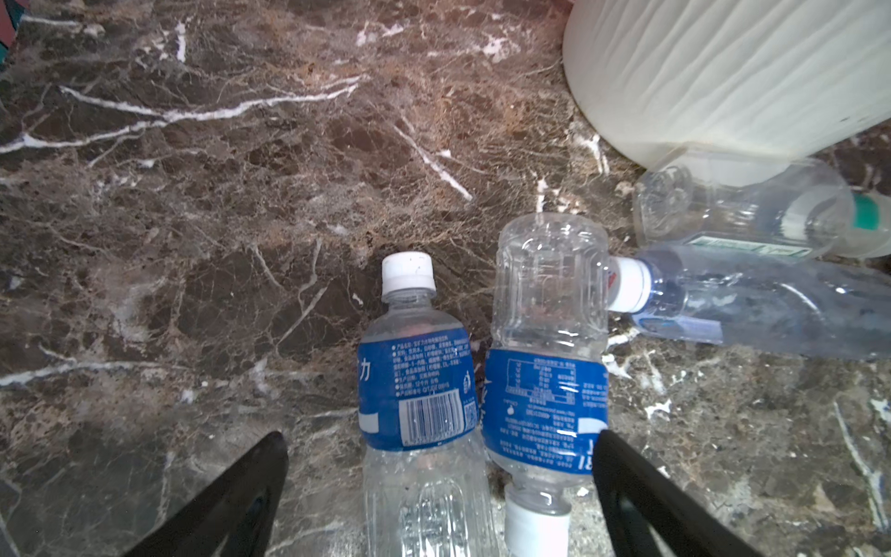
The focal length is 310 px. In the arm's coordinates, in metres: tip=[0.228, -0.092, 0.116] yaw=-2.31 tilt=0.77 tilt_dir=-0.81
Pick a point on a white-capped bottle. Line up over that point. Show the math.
White-capped bottle: pixel (428, 503)
Going straight down, the gripper lands at: (426, 425)
Gap right in the picture: about 0.001 m
Gap up in the picture: about -0.030 m
Picture right, in the arm's axes = (cos(yaw), sin(yaw)) = (cos(-2.31), sin(-2.31)) = (-0.674, -0.739)
Picture up, in the arm's axes = (-sin(yaw), cos(yaw)) = (0.739, -0.674)
Move = gap right * picture right + gap up * picture up = 0.001 * (-0.674, -0.739) + (-0.030) * (0.739, -0.674) = (-0.023, 0.019) m
New position = tip + move = (0.228, -0.092) + (-0.023, 0.019) = (0.205, -0.073) m
Length of the move = sqrt((-0.023)^2 + 0.019^2) = 0.030 m
Lined up already (within 0.02 m)? 0.030 >= 0.02, so no
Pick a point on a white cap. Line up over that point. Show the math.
White cap: pixel (406, 268)
Going straight down, the gripper lands at: (426, 425)
Gap right in the picture: about -0.011 m
Gap up in the picture: about 0.073 m
Picture right, in the arm's axes = (cos(yaw), sin(yaw)) = (cos(-2.31), sin(-2.31)) = (-0.674, -0.739)
Picture up, in the arm's axes = (-sin(yaw), cos(yaw)) = (0.739, -0.674)
Move = gap right * picture right + gap up * picture up = -0.011 * (-0.674, -0.739) + 0.073 * (0.739, -0.674) = (0.061, -0.041) m
New position = tip + move = (0.228, -0.092) + (0.061, -0.041) = (0.289, -0.133) m
Length of the move = sqrt(0.061^2 + (-0.041)^2) = 0.073 m
Lined up already (within 0.02 m)? 0.073 >= 0.02, so no
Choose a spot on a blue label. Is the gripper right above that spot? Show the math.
Blue label: pixel (543, 393)
Going straight down, the gripper lands at: (426, 425)
Gap right in the picture: about 0.054 m
Gap up in the picture: about 0.012 m
Picture right, in the arm's axes = (cos(yaw), sin(yaw)) = (cos(-2.31), sin(-2.31)) = (-0.674, -0.739)
Picture up, in the arm's axes = (-sin(yaw), cos(yaw)) = (0.739, -0.674)
Move = gap right * picture right + gap up * picture up = 0.054 * (-0.674, -0.739) + 0.012 * (0.739, -0.674) = (-0.028, -0.048) m
New position = tip + move = (0.228, -0.092) + (-0.028, -0.048) = (0.200, -0.140) m
Length of the move = sqrt((-0.028)^2 + (-0.048)^2) = 0.056 m
Lined up (within 0.02 m)? 0.056 >= 0.02, so no
